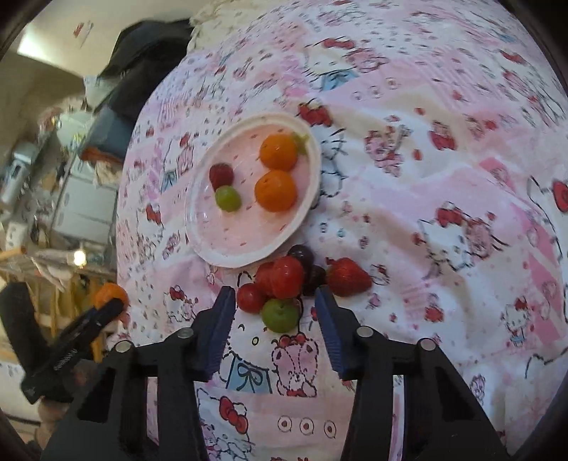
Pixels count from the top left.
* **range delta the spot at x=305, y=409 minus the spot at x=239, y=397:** -3 cm
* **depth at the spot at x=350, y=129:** 20 cm
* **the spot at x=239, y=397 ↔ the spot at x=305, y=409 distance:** 7 cm
